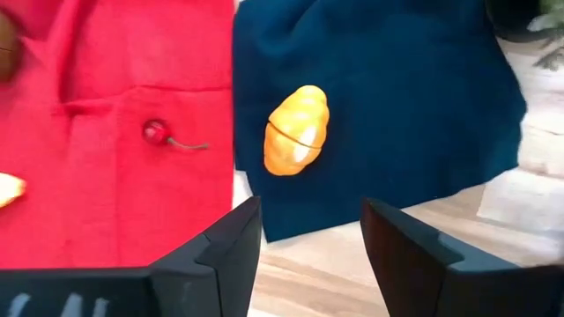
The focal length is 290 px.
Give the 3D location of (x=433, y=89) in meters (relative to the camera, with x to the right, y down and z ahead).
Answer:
(0.117, -0.056, 0.228)

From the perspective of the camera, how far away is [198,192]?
0.249m

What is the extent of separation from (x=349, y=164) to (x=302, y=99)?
7.0 cm

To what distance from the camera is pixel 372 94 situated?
0.231 metres

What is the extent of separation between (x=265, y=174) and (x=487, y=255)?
19.2 centimetres

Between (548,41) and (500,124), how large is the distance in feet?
0.248

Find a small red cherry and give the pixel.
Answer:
[156,132]

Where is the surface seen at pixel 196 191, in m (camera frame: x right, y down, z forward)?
(-0.079, 0.029, 0.249)

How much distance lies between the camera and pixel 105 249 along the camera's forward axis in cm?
23.9

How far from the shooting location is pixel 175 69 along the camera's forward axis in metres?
0.242

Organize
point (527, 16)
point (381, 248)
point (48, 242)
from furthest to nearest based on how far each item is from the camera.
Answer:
point (48, 242) > point (527, 16) > point (381, 248)

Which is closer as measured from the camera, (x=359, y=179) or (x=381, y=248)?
(x=381, y=248)

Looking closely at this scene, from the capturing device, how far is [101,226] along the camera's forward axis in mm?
237

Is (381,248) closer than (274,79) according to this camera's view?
Yes

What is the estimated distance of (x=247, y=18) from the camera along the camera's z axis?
8.84 inches

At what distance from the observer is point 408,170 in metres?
0.236

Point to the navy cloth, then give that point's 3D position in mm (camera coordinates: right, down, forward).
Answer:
(397, 97), at (89, -50, 230)

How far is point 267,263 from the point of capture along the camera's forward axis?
25.1 centimetres

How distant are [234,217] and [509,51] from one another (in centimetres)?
26.3
